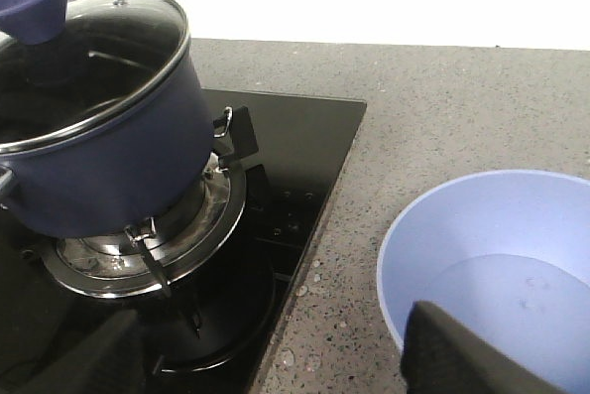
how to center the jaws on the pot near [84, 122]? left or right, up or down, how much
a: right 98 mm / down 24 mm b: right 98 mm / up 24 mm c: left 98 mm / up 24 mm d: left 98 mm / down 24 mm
c

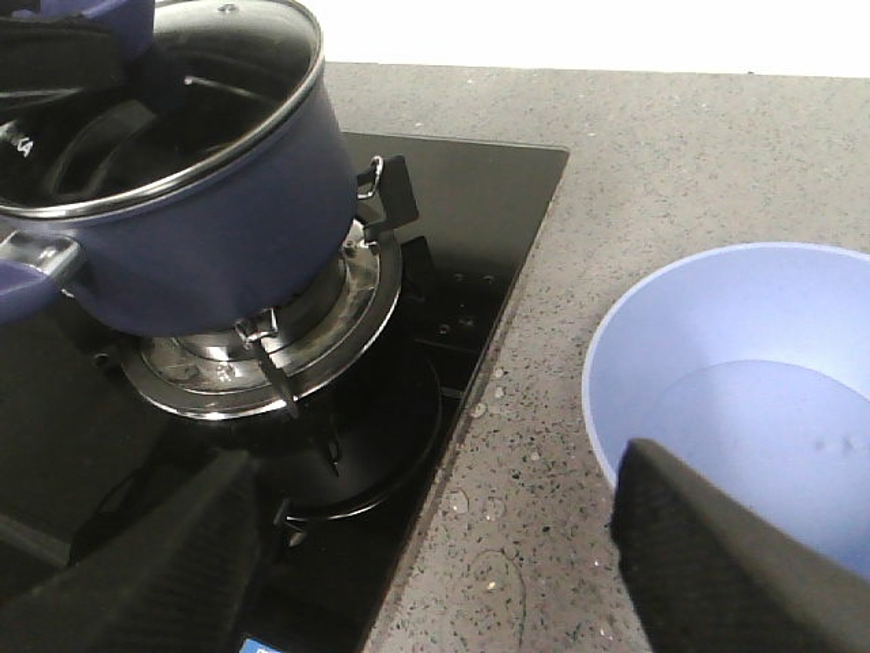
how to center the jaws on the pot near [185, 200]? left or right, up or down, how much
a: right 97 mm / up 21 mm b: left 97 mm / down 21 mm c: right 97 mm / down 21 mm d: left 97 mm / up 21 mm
d

